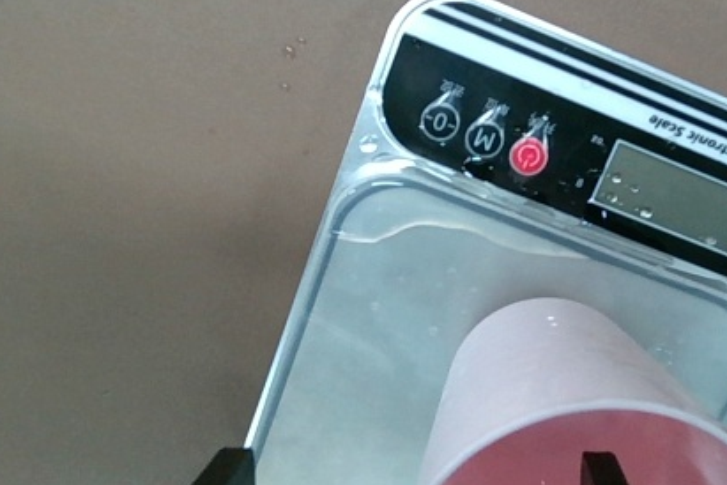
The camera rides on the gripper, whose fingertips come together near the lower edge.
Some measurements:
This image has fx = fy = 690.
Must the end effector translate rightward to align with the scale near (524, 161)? yes
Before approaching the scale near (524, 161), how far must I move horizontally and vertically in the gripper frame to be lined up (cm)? right: 3.0 cm, then up: 7.5 cm
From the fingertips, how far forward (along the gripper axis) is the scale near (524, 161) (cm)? 5.4 cm
